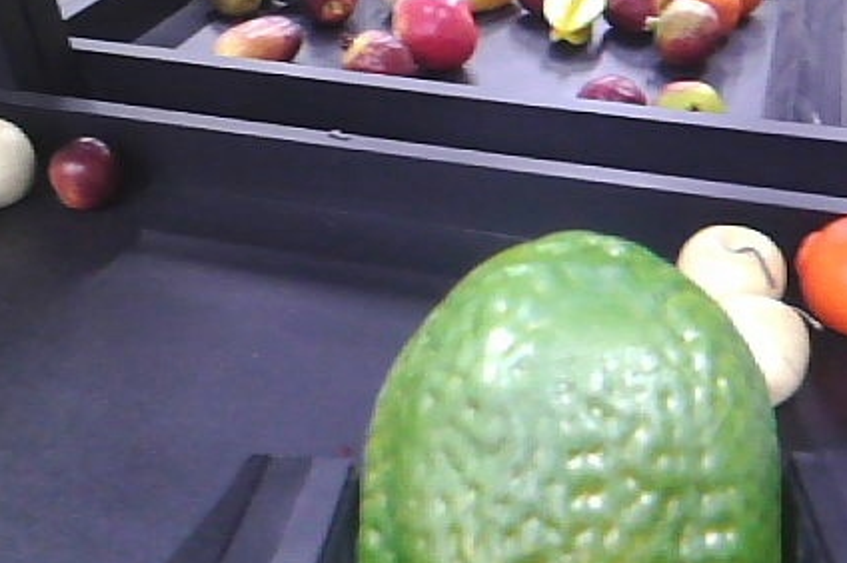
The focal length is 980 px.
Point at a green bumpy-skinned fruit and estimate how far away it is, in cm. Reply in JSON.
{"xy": [568, 528], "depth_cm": 10.3}
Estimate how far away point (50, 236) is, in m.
0.89
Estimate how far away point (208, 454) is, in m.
0.68
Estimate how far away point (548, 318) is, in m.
0.12
